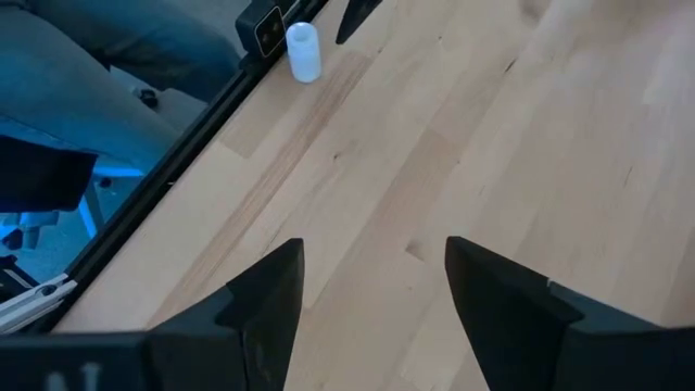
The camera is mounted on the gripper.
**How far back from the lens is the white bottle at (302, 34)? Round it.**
Approximately 14in

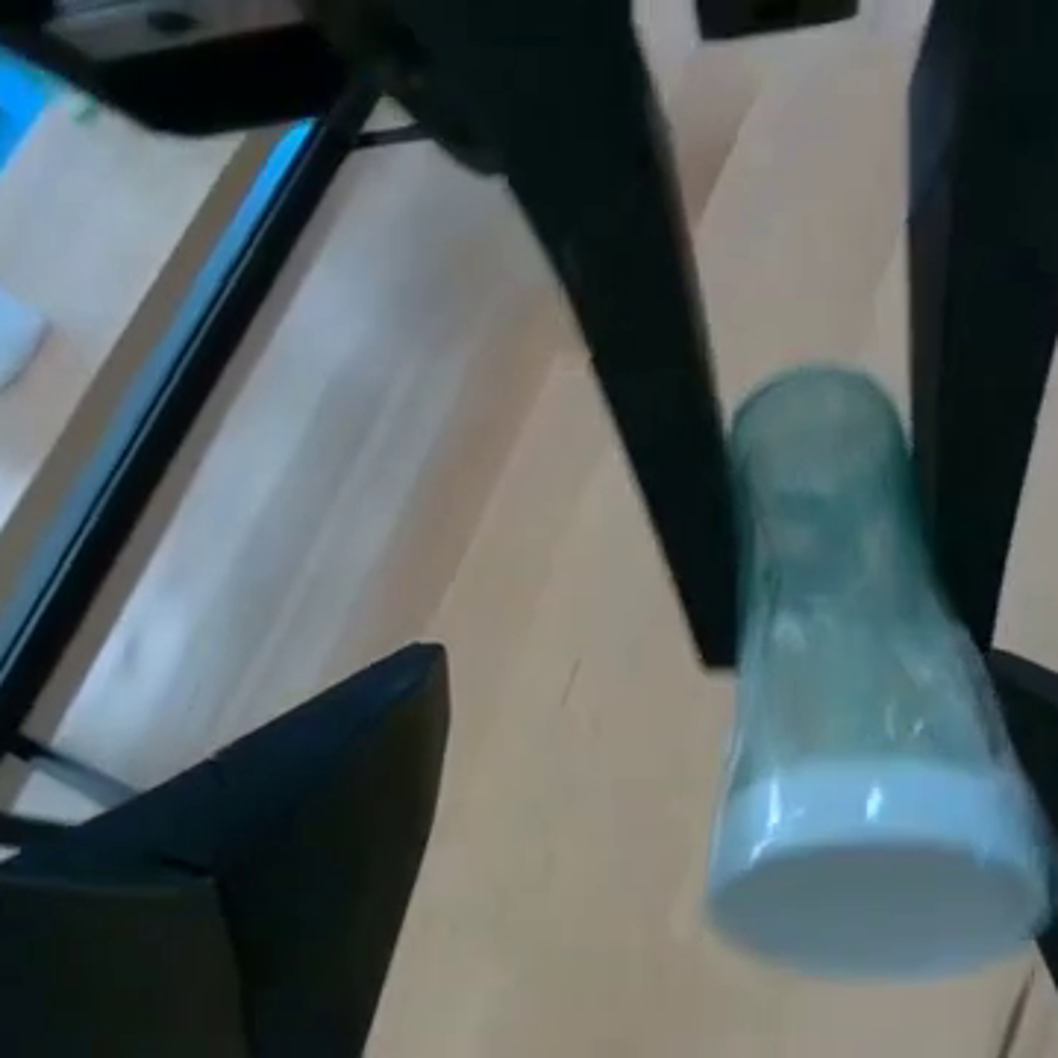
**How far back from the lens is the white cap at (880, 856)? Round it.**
Approximately 3in

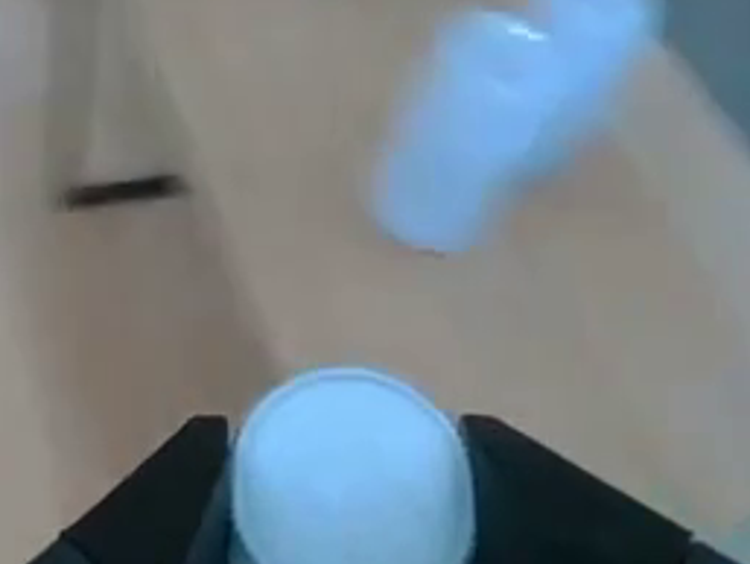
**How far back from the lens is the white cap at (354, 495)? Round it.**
Approximately 4in

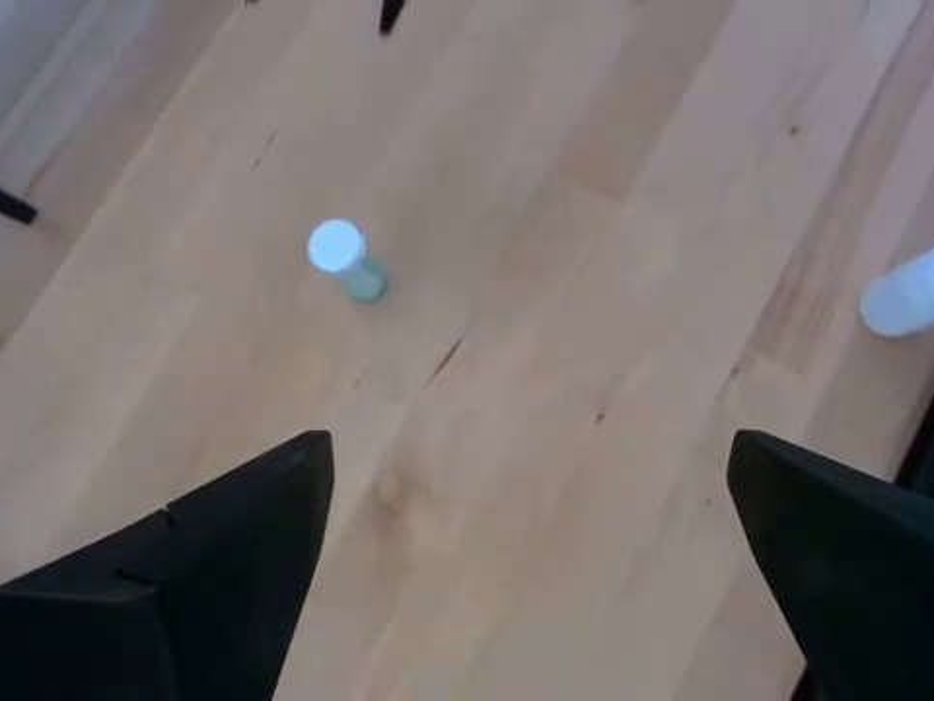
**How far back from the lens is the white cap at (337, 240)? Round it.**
Approximately 12in

